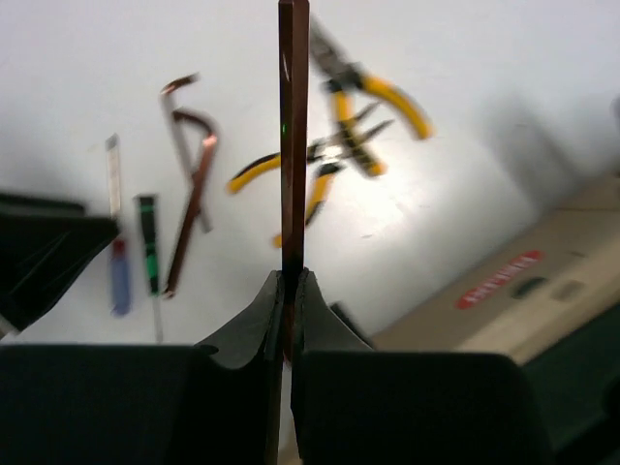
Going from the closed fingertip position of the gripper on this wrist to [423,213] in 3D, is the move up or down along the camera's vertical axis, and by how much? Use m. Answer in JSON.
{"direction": "up", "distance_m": 0.040}

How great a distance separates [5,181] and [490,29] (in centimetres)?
48.6

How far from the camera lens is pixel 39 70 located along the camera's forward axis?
357 mm

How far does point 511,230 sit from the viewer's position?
0.363 m

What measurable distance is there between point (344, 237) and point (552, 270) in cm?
18.9

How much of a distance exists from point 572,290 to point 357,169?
0.690 ft

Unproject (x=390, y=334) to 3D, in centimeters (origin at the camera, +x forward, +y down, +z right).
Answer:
(35.0, 8.9, 7.4)

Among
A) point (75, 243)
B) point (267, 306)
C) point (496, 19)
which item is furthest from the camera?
point (496, 19)

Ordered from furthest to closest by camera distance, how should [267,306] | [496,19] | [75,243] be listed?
[496,19] > [75,243] > [267,306]

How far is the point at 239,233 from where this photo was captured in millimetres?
367

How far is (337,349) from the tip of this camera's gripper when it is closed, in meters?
0.073

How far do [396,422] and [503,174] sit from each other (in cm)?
38.1

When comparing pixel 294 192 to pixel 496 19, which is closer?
pixel 294 192

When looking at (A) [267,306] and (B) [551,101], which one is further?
(B) [551,101]

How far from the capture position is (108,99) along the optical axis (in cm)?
35.8

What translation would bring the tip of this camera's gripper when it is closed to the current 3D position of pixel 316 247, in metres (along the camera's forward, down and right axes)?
(0.217, -0.008, 0.012)

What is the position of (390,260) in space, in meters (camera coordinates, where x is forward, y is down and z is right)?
(0.367, 0.021, 0.078)

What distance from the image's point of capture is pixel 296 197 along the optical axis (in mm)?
126

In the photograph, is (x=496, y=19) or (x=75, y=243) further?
(x=496, y=19)

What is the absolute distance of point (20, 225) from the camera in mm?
202

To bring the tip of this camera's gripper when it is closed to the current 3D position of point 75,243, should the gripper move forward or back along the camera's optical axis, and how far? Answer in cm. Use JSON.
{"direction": "forward", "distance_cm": 8.1}

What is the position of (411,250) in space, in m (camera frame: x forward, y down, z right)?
(0.366, 0.012, 0.097)

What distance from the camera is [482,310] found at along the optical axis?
0.261m

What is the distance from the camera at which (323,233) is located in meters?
0.366

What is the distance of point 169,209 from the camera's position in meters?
0.365

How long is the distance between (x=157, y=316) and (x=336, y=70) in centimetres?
29.1

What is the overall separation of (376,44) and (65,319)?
0.404 meters
